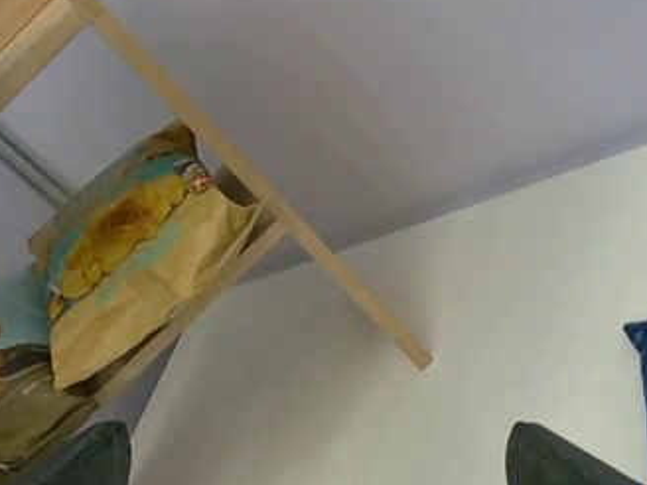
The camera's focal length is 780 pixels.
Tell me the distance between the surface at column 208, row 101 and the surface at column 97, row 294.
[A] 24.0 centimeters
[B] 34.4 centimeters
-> B
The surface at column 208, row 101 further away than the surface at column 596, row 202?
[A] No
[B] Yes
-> B
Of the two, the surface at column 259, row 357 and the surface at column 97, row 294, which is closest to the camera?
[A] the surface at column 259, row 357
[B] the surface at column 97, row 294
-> B
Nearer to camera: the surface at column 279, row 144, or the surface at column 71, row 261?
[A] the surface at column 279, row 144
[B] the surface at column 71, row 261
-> B
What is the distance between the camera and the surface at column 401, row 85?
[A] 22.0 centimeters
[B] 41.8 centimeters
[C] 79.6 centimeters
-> C
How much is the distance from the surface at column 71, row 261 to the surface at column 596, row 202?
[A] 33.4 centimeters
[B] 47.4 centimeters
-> B
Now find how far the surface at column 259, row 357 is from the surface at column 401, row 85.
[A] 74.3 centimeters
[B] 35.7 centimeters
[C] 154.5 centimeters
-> B
